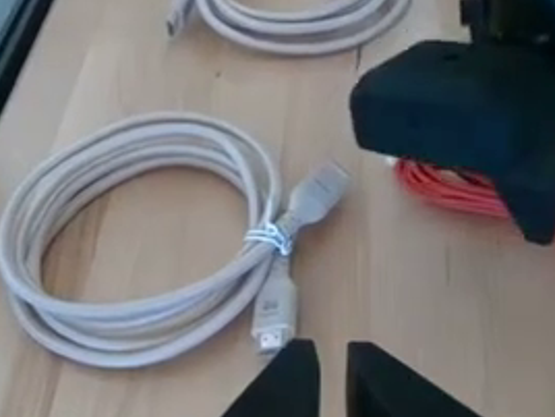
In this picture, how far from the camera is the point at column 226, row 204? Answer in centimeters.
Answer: 35.2 centimeters
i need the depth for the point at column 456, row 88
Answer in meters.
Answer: 0.208 meters
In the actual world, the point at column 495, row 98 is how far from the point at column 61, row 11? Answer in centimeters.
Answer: 39.7 centimeters
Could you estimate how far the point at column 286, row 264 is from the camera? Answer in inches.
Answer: 12.2 inches
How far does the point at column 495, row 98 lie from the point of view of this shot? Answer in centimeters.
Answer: 20.0 centimeters
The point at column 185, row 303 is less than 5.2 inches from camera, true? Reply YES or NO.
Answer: NO
